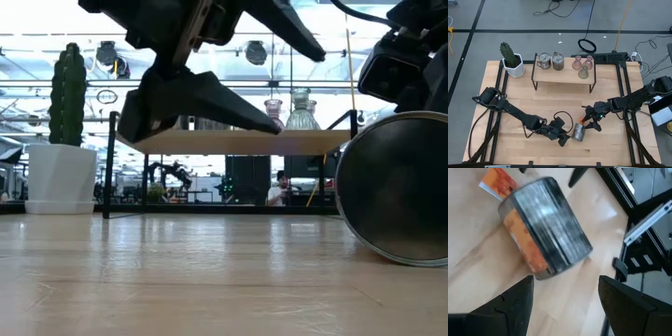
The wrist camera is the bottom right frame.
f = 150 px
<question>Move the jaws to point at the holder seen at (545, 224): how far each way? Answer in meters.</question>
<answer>Just 0.016 m to the left and 0.032 m up.</answer>
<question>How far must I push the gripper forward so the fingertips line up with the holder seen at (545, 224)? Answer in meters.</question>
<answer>I'd say 0.050 m.</answer>
